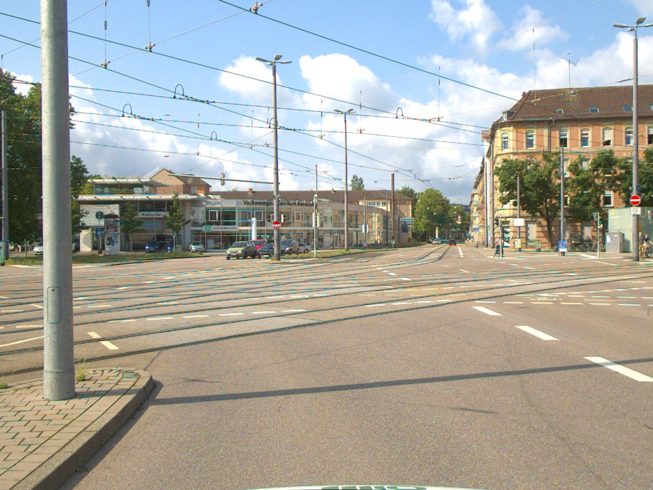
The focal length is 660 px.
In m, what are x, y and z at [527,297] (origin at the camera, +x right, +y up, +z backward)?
(5.40, -1.33, -17.55)

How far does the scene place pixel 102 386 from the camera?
6455 millimetres

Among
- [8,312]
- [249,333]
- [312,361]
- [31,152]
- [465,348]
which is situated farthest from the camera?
[31,152]

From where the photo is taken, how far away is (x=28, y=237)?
6918cm

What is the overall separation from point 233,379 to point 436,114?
60.3 ft

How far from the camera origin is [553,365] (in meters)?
8.58

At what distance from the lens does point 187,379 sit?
24.1 feet

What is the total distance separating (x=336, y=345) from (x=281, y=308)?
5.15 metres

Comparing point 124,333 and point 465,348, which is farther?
point 124,333

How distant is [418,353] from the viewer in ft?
30.7

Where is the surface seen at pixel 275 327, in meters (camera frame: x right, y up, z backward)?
(-0.92, -1.40, -11.78)

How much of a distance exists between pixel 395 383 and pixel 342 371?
0.89 metres

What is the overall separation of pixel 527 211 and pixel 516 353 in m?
70.2

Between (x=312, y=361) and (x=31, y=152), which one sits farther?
(x=31, y=152)

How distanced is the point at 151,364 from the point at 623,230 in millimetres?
63249

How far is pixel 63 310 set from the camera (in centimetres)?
1509

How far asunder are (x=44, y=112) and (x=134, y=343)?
64.1 meters

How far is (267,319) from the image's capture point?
1295cm

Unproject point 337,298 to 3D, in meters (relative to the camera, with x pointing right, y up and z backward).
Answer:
(0.29, -1.36, -17.57)

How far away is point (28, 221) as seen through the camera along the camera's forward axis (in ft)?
222

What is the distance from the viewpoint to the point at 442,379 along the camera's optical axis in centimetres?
775

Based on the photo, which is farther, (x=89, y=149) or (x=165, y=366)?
(x=165, y=366)

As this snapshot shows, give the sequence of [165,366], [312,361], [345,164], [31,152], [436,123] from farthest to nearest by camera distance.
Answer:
[345,164] > [31,152] > [436,123] > [312,361] > [165,366]
